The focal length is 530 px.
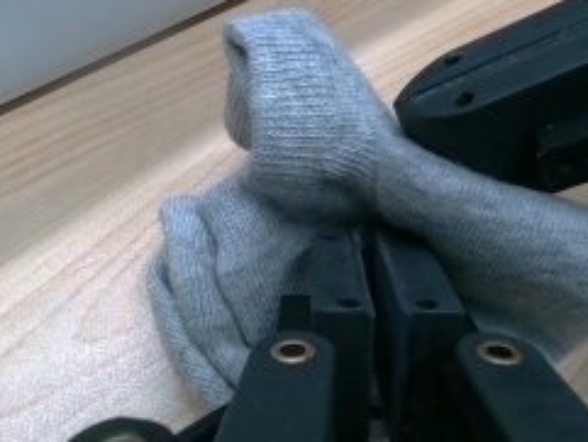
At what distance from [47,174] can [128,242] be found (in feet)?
0.102

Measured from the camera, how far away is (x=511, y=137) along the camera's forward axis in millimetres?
79

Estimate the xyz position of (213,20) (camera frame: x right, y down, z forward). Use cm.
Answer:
(-2.7, -6.7, 18.2)

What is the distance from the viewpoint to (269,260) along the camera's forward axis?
9.3 centimetres

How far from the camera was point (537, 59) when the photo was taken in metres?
0.077

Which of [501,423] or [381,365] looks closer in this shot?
[501,423]

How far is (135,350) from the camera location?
0.112 m

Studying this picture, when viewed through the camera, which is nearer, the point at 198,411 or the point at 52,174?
the point at 198,411

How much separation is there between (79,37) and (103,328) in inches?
3.29

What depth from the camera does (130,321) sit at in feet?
0.382

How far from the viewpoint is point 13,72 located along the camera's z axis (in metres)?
0.142

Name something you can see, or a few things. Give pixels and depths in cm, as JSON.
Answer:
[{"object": "small grey sock", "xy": [333, 179], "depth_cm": 8.4}]

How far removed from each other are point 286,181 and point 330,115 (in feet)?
0.046

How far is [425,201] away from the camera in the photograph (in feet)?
0.256

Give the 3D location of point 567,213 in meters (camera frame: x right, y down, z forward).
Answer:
(0.041, -0.001, 0.077)

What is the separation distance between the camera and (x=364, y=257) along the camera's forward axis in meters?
0.089

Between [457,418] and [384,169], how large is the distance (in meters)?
0.038

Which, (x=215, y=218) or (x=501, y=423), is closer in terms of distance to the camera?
(x=501, y=423)
